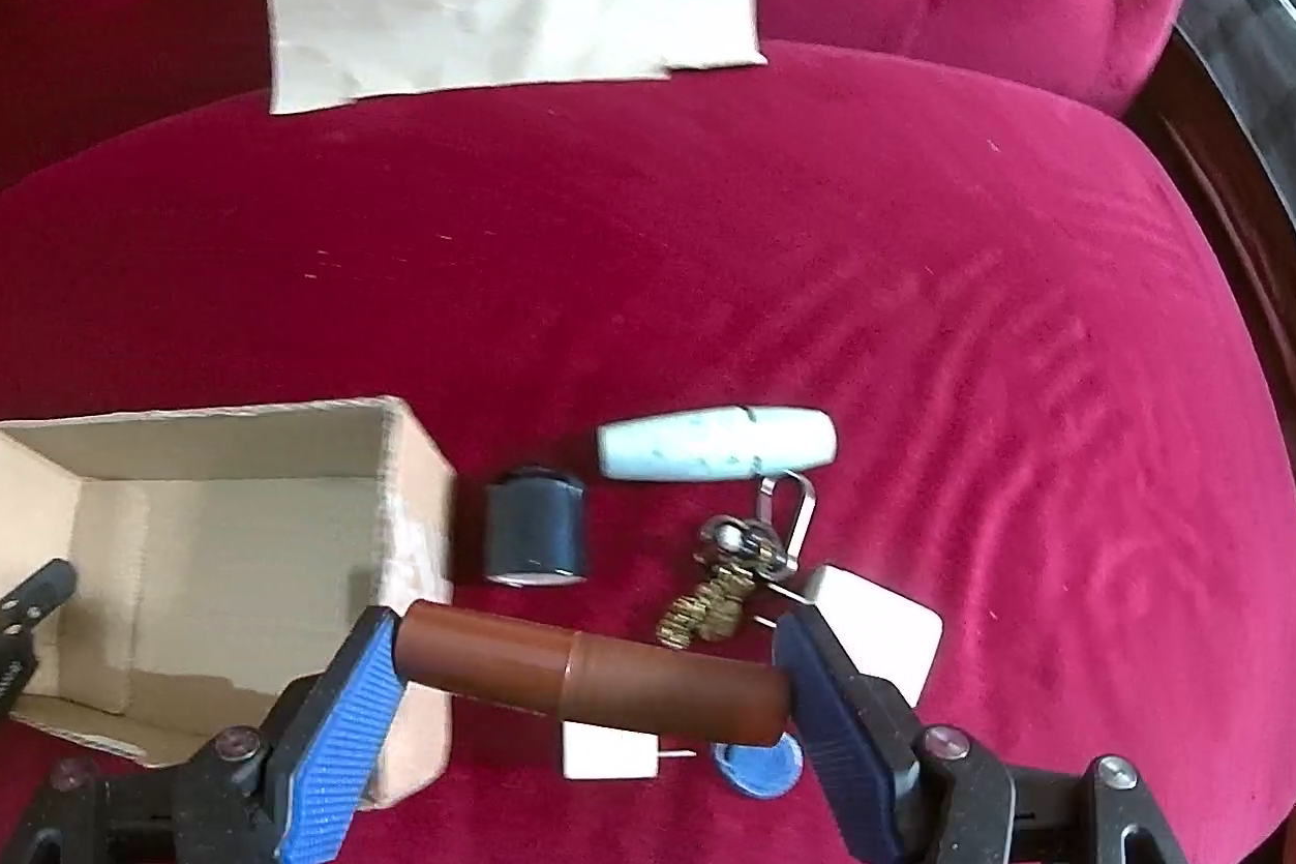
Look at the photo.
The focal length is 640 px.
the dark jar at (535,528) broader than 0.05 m No.
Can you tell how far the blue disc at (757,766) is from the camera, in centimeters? 20.0 cm.
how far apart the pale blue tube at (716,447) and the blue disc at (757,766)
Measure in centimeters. 11.6 cm.
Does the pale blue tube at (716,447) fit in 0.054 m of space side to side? Yes.
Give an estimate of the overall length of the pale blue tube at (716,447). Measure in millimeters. 89 mm.
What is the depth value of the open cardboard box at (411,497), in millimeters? 179 mm.
